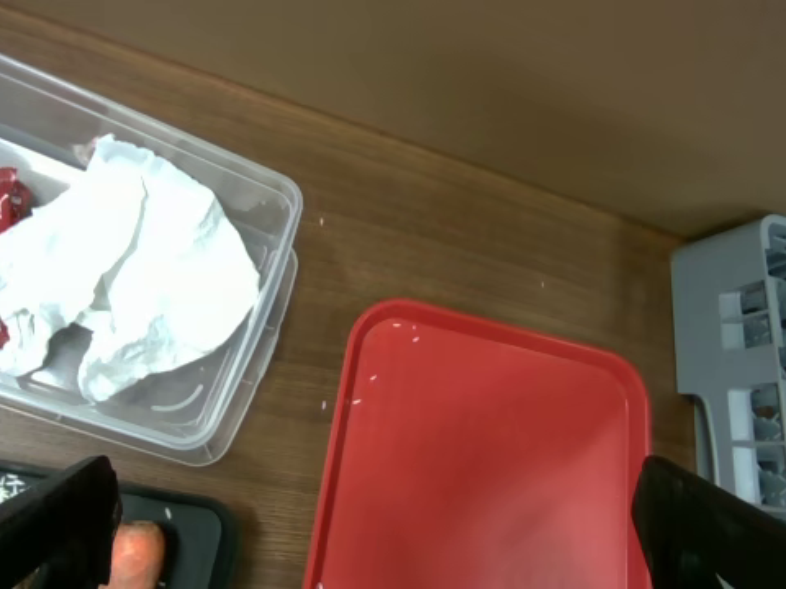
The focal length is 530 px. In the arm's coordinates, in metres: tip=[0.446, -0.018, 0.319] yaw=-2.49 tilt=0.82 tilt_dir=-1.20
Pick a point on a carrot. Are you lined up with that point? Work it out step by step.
Carrot: pixel (138, 553)
Where the gripper would land if lowered vertically: (247, 473)
Gap right in the image ≈ -0.064 m
Gap up in the image ≈ -0.048 m
Image right, in the arm's axes = (cos(yaw), sin(yaw)) = (cos(-2.49), sin(-2.49)) = (-0.795, -0.606)
Image up, in the arm's axes = (-sin(yaw), cos(yaw)) = (0.606, -0.795)
Move = gap right · image right + gap up · image up = -0.064 · (-0.795, -0.606) + (-0.048) · (0.606, -0.795) = (0.022, 0.077) m
Goal = tip + move = (0.446, -0.018) + (0.022, 0.077) = (0.468, 0.059) m
Length of the move = √(0.022² + 0.077²) = 0.080 m
Lined up (within 0.02 m)? 0.080 ≥ 0.02, so no
